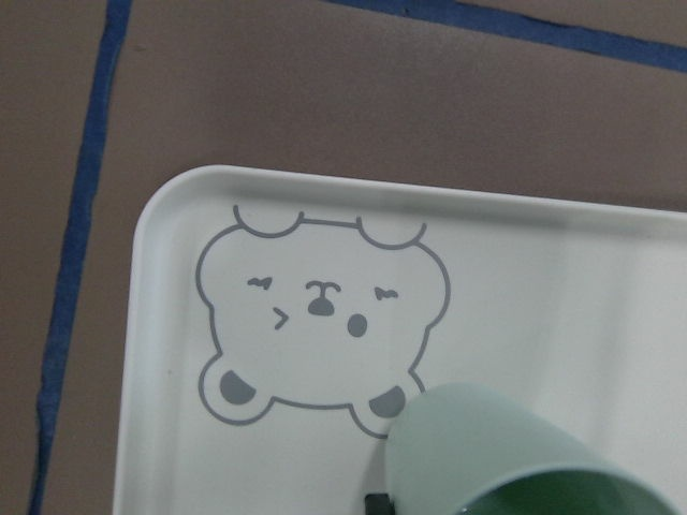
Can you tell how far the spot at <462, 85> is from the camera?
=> 19.9 cm
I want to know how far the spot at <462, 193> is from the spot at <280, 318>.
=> 8.8 cm
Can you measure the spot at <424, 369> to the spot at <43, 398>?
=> 15.7 cm
